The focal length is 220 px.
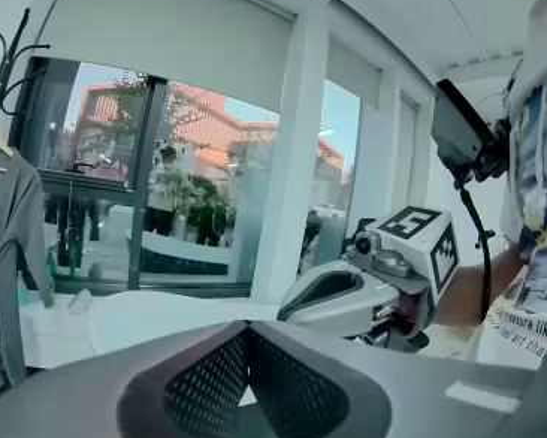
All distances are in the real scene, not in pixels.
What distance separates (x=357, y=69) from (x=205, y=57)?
53.20 inches

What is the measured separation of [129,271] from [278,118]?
1.336 metres

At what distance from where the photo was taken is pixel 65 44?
2.307ft

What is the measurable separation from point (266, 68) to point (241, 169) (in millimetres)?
711

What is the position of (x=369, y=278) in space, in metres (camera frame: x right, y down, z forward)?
(0.092, 0.057, 0.206)

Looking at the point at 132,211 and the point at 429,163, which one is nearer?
the point at 132,211

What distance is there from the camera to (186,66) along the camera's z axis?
1.072 meters

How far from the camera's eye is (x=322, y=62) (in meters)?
1.355

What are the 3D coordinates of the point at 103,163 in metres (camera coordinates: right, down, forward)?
(-0.921, -0.305, 1.015)

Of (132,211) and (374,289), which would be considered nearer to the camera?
(374,289)

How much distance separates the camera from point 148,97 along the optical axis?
1.070 m

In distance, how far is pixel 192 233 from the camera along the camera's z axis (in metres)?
1.394

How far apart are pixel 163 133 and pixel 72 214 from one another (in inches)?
27.58

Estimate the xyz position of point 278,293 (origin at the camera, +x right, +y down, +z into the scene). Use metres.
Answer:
(0.038, 0.479, 1.410)

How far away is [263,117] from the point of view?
1482 millimetres

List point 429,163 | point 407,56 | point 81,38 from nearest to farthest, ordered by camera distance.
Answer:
point 81,38
point 407,56
point 429,163

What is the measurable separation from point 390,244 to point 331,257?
6.353 feet

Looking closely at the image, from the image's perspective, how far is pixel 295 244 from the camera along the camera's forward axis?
1.416m

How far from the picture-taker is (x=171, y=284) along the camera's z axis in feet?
4.407

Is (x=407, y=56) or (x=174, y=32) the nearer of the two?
(x=174, y=32)

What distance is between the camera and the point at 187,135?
125.0cm

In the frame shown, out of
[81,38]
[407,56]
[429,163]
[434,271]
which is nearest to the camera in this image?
[434,271]

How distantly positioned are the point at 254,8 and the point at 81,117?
4.393 feet
